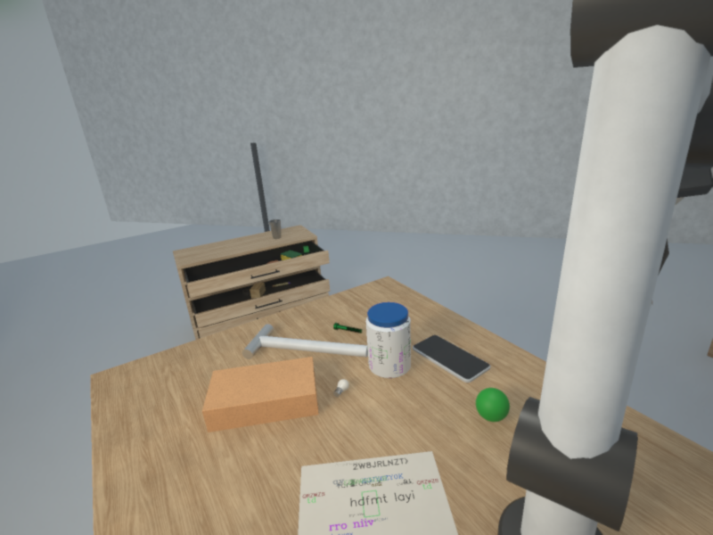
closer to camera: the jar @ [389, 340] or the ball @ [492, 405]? The ball
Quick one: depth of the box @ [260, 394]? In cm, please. 73.5 cm
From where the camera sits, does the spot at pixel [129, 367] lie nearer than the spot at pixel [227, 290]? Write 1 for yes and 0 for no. 1
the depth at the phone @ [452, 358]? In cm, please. 86.3 cm
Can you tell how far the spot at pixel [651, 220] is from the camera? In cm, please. 31.6 cm
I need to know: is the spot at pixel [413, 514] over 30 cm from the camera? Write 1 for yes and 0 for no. 1
